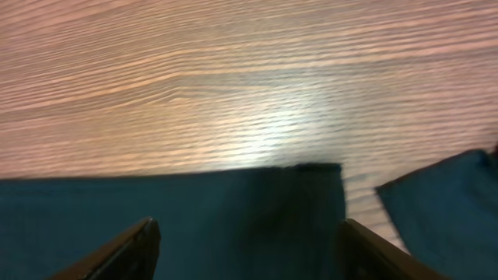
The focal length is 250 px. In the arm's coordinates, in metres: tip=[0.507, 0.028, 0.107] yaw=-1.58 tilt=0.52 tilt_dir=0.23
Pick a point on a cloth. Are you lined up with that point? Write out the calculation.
Cloth: at (250, 220)
Going straight down, the gripper lands at: (265, 191)
Gap right in the image ≈ -0.013 m
Gap up in the image ≈ -0.024 m
Image right, in the arm's axes = (cos(yaw), sin(yaw)) = (cos(-1.58), sin(-1.58)) = (-0.009, -1.000)
Image up, in the arm's axes = (-sin(yaw), cos(yaw)) = (1.000, -0.009)
Move = gap right × image right + gap up × image up = -0.013 × (-0.009, -1.000) + (-0.024) × (1.000, -0.009) = (-0.024, 0.013) m
New position = tip + move = (0.507, 0.028) + (-0.024, 0.013) = (0.483, 0.041) m
Distance to move = √((-0.024)² + 0.013²) = 0.027 m
Lined up (within 0.02 m)? 0.027 ≥ 0.02, so no
